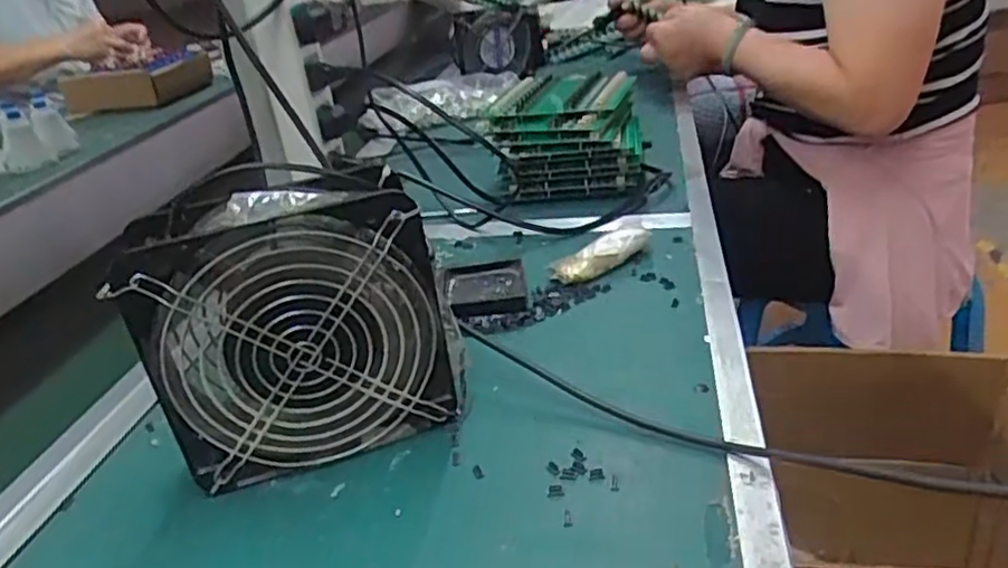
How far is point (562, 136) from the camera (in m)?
0.703
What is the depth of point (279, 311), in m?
0.377
